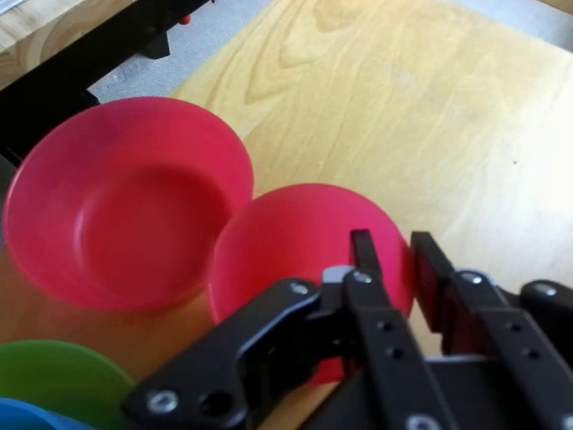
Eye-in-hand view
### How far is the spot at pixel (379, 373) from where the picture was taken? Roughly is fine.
0.08 m

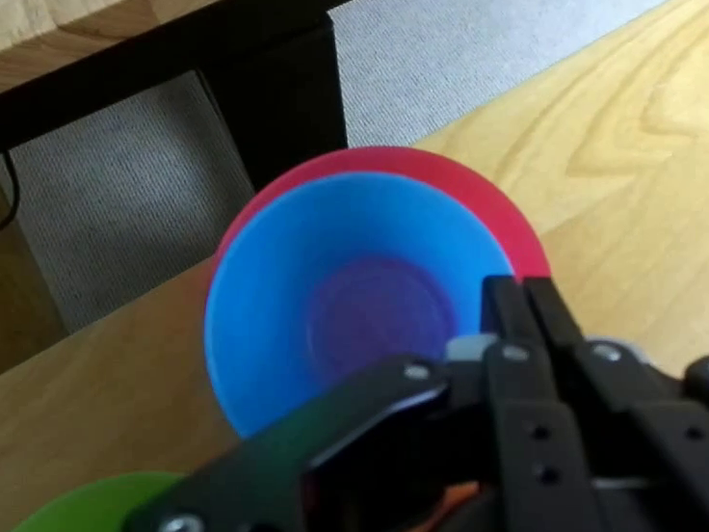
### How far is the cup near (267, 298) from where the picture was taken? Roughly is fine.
0.19 m

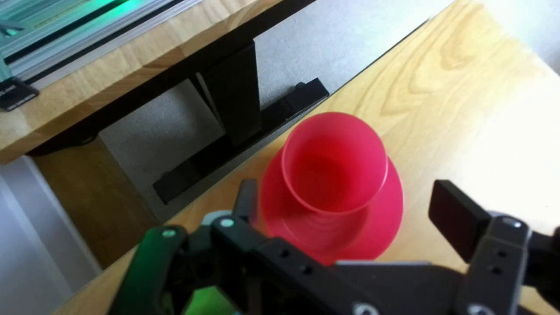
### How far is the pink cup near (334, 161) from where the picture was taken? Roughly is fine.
0.30 m

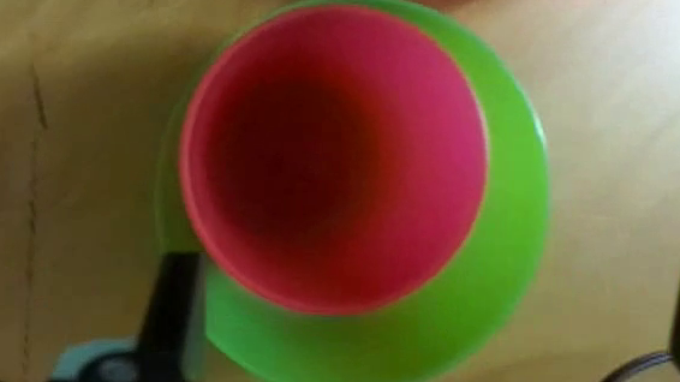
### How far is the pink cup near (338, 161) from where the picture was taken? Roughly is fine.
0.29 m

